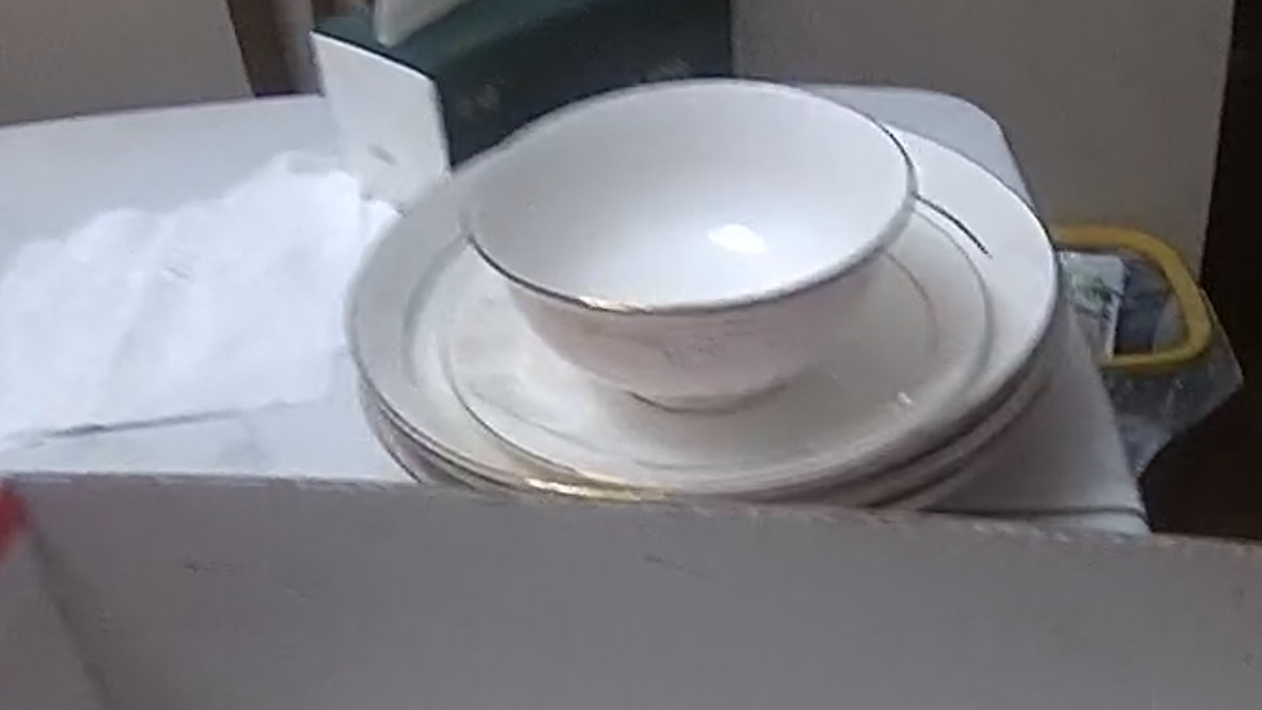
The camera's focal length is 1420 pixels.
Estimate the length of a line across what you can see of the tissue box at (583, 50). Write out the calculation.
Real size ≈ 15.9 cm
Edge pixels: (335, 122), (731, 9)
Size in pixels = √((731 - 335)² + (122 - 9)²) = 412 px
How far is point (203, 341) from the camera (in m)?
0.471
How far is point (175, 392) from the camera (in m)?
0.451
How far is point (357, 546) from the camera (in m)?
0.249
